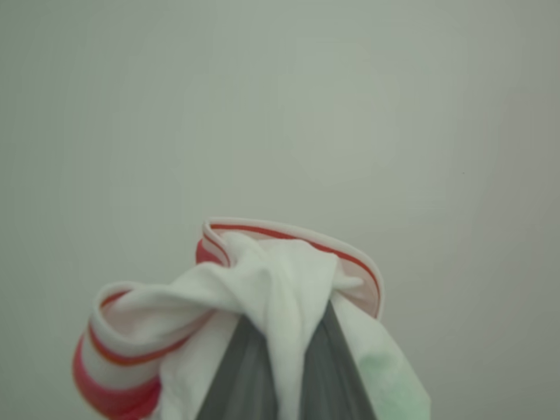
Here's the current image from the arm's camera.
**Give me the depth of the point at column 457, row 87. (in centimetres) Roughly is fine. Digits only.**
58

**Give me the depth of the point at column 130, row 162. (in centimetres) Roughly is fine. Digits only.**
54

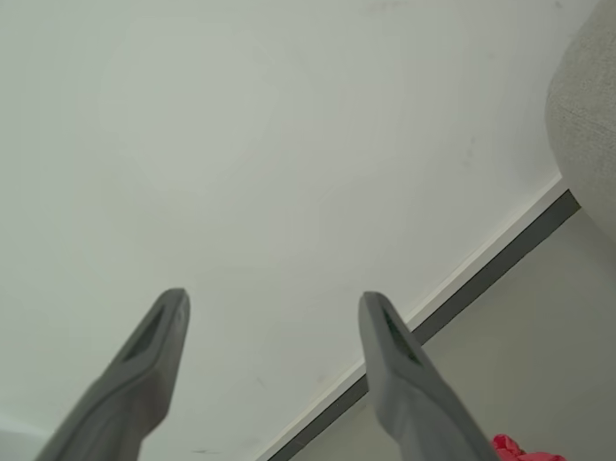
**Give me the depth of the point at column 513, row 40. (in centimetres) Roughly is fine. Digits only.**
59

**Give me the depth of the point at column 348, row 403. (in centimetres) Roughly is fine. Digits only.**
88

